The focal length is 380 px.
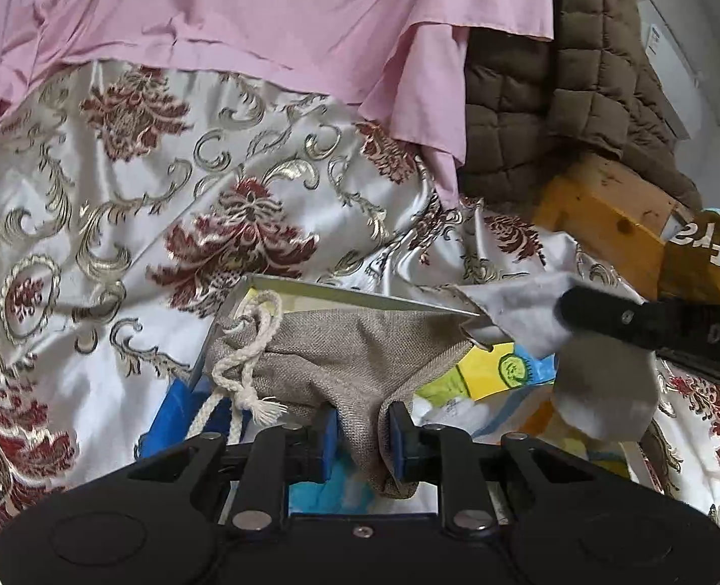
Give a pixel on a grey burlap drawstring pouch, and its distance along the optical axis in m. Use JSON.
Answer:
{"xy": [353, 347], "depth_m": 0.167}

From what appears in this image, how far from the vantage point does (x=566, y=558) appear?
0.04 metres

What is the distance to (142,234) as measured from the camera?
0.30 meters

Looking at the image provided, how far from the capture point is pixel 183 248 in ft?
0.99

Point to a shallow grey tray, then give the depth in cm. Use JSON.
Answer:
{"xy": [349, 296], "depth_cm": 34.8}

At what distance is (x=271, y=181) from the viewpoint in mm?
395

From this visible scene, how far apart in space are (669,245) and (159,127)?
693 mm

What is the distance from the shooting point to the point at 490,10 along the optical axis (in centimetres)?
49.9

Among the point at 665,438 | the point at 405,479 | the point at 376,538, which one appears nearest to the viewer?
the point at 376,538

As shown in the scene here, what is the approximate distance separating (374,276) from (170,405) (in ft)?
0.92

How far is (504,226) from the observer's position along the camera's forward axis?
556 millimetres

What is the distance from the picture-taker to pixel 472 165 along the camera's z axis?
621mm

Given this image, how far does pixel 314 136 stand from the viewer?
0.44m

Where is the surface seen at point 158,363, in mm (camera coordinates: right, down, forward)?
(-150, 50, 249)

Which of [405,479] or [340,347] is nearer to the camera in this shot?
[405,479]

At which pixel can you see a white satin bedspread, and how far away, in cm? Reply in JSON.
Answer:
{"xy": [106, 216], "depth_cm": 29.4}

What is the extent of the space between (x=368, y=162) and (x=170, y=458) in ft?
1.53

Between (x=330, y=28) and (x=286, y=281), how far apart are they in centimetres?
67.9

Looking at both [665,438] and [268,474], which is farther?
[665,438]

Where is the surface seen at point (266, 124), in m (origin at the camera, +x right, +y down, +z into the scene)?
(-0.120, -0.218, 0.444)
